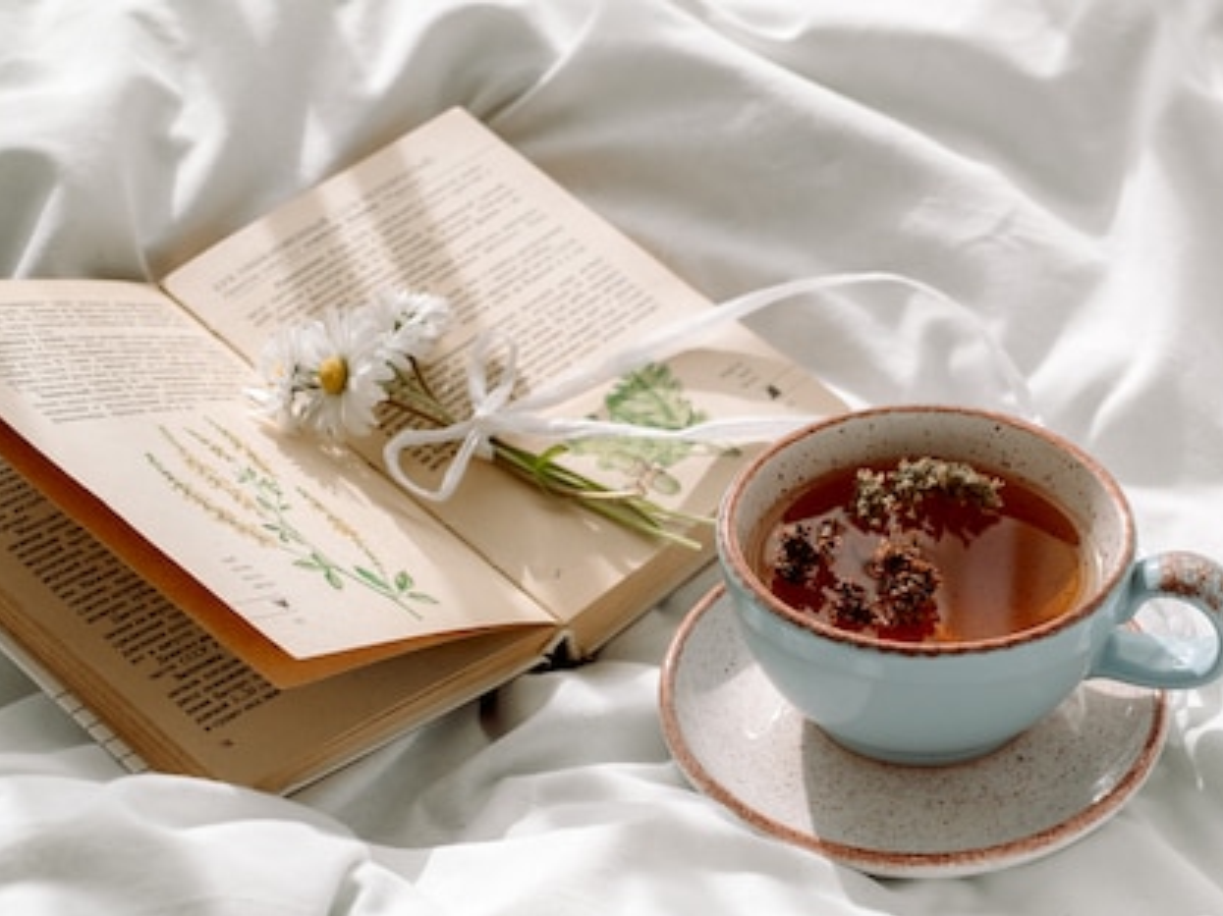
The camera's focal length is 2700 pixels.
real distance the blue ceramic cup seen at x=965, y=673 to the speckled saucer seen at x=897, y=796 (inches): 2.2
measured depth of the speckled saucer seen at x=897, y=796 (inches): 28.8
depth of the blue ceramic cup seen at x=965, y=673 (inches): 27.2
